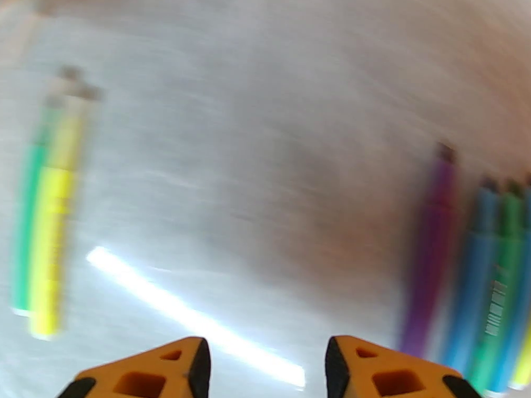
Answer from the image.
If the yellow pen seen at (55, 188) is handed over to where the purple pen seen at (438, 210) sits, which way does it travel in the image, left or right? Right.
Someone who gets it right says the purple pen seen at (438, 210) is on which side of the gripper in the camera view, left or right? Right.
